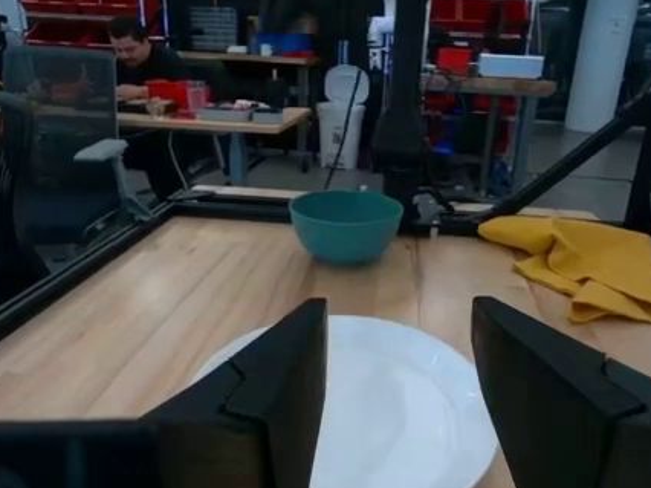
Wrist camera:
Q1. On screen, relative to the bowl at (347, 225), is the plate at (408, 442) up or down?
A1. down

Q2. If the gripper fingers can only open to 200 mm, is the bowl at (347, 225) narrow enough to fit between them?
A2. yes

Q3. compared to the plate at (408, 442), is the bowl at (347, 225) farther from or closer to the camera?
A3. farther

